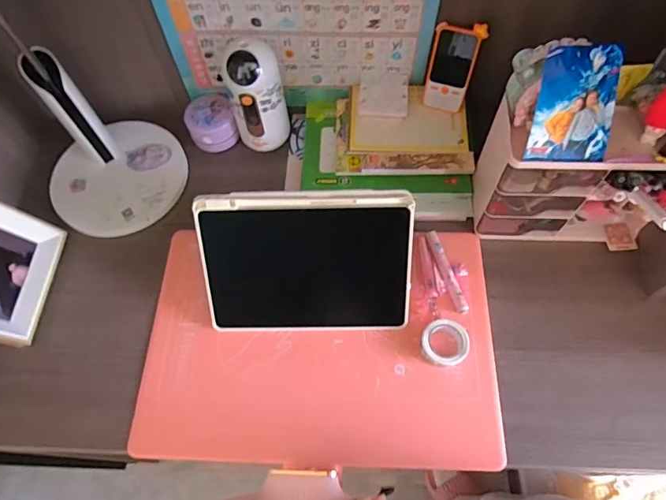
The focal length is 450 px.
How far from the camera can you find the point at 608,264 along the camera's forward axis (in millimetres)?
649

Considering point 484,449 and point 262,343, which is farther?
point 262,343

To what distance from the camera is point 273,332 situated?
2.042 feet

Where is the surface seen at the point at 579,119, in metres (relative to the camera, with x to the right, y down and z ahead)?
(0.265, -0.140, 0.489)

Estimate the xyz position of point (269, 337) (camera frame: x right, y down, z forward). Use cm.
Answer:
(-8.6, 11.9, 62.1)

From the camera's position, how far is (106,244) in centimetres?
67.4

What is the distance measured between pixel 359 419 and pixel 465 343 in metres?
0.169

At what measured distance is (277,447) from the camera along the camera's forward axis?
0.572 meters

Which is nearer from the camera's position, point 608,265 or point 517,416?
point 517,416

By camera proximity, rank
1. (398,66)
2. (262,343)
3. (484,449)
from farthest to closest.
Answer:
1. (398,66)
2. (262,343)
3. (484,449)

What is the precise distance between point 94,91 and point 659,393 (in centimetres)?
94.8

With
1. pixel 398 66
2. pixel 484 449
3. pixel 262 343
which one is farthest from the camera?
pixel 398 66

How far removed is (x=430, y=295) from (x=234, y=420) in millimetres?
309

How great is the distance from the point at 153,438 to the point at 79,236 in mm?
316

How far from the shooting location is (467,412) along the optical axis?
0.577 meters

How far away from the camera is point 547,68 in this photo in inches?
18.35

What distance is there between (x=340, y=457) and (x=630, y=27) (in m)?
0.656

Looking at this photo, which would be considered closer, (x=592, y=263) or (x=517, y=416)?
(x=517, y=416)

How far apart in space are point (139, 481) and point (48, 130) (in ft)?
2.994

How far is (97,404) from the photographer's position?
0.639 meters

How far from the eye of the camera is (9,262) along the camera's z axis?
62.3 cm

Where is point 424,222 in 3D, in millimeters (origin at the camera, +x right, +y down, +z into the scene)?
(139, -41, 692)

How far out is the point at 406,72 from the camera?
0.694m
